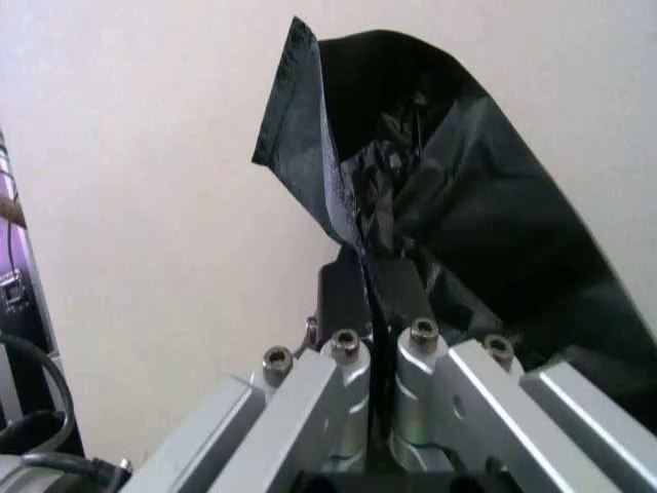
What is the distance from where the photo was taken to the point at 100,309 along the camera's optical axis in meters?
0.514

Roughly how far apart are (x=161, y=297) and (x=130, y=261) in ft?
0.215

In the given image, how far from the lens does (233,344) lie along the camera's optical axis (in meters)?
0.415

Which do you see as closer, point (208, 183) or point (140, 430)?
point (208, 183)

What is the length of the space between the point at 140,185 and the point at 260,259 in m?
0.199

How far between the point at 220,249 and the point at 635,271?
0.396m

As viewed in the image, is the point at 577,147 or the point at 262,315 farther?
the point at 262,315

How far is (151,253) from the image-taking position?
0.454 meters

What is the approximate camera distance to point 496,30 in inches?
10.45

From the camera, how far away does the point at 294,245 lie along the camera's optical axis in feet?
1.197

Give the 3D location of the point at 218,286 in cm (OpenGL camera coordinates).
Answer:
(-13.1, -3.6, -41.5)

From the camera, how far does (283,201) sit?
36.3 cm

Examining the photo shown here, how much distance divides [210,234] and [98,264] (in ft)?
0.743

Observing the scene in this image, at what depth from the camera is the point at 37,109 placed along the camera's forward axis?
51.4cm

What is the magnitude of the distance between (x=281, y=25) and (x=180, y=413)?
40.4 cm

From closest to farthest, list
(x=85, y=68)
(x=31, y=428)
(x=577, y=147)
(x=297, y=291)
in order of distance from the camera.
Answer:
(x=577, y=147) < (x=297, y=291) < (x=85, y=68) < (x=31, y=428)

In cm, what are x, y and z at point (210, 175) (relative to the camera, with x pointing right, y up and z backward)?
(-13.4, 6.4, -39.9)

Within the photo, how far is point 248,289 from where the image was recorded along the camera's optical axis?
1.300 ft

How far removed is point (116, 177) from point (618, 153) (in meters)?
0.555

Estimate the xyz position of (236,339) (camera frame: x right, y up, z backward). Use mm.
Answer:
(-107, -86, -412)

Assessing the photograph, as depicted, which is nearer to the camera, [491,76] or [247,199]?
[491,76]

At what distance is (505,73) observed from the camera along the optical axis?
266mm

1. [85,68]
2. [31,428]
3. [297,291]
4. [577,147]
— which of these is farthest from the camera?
[31,428]
